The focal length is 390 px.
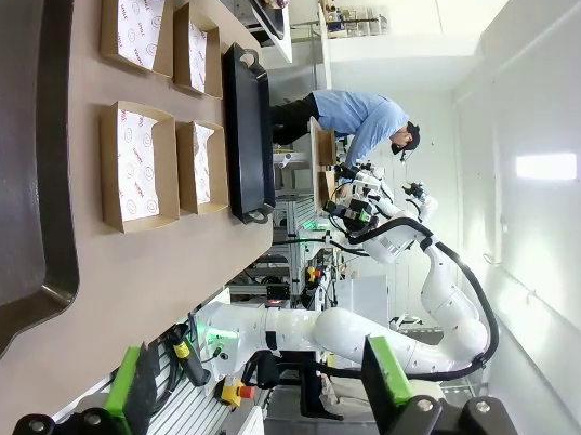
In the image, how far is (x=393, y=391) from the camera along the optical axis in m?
0.10

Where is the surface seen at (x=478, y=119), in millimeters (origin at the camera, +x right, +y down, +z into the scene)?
(2261, -1165, 4239)

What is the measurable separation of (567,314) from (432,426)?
122.75 inches

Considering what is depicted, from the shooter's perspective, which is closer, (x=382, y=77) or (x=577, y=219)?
(x=577, y=219)

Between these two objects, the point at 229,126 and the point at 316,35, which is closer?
the point at 229,126

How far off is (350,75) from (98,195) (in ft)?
14.97

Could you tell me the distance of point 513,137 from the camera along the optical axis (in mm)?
3397

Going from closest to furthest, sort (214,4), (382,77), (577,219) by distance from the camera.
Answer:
(214,4) → (577,219) → (382,77)

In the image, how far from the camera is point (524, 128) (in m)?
3.10

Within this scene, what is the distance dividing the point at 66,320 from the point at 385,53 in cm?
460.1

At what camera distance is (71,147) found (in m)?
0.35

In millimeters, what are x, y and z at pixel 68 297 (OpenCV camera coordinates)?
(-198, 71, 308)

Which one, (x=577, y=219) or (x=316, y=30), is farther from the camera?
(x=316, y=30)

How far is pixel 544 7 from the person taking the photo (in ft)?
7.41

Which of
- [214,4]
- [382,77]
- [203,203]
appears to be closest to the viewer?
[203,203]

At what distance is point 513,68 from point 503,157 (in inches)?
37.68

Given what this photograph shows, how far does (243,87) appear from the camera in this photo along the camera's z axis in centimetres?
87.3

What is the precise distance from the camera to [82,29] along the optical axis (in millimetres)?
359

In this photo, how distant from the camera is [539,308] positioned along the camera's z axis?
2.85 m

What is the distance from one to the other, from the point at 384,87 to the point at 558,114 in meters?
2.57

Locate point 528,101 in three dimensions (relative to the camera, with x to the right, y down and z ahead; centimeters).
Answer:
(212.6, -102.8, 294.6)

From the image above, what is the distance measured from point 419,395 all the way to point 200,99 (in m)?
0.68

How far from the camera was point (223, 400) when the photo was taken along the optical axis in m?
1.06
